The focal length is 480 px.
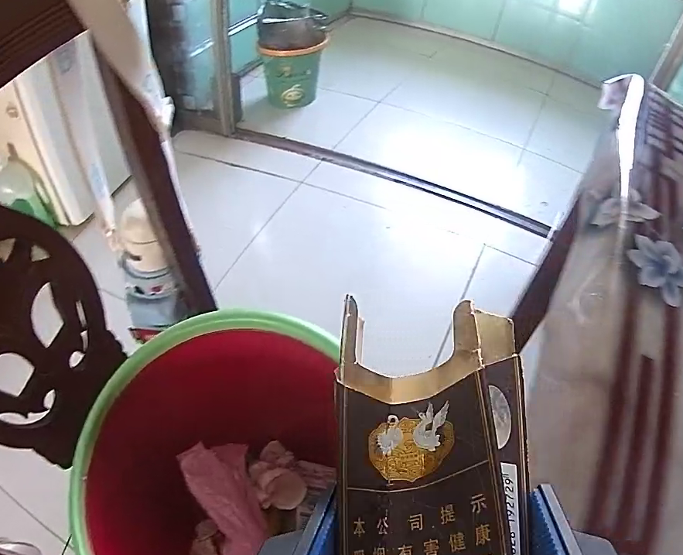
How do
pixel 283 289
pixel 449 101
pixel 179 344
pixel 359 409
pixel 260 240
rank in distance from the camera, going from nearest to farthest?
pixel 359 409 → pixel 179 344 → pixel 283 289 → pixel 260 240 → pixel 449 101

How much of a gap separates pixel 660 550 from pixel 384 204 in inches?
51.61

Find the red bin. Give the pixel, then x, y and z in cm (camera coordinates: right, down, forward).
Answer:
(145,433), at (-16.4, 11.5, 34.9)

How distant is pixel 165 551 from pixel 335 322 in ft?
2.728

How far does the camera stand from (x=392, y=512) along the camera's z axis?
104 millimetres

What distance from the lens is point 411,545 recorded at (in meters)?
0.097

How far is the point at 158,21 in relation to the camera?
140.4cm

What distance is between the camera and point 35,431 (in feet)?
1.079

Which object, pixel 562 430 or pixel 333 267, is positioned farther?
pixel 333 267

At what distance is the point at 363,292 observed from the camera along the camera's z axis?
121.1 centimetres

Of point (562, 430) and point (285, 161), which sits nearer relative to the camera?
point (562, 430)

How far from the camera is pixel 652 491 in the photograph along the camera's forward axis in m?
0.187

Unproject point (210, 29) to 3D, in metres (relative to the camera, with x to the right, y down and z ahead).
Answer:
(-0.459, -0.825, 1.380)

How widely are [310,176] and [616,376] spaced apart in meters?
1.360

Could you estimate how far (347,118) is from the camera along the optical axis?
5.714 feet

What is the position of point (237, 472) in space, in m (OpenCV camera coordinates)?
(-0.101, 0.171, 0.402)

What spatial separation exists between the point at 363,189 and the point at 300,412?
1.148 meters

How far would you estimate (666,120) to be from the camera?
0.451 m
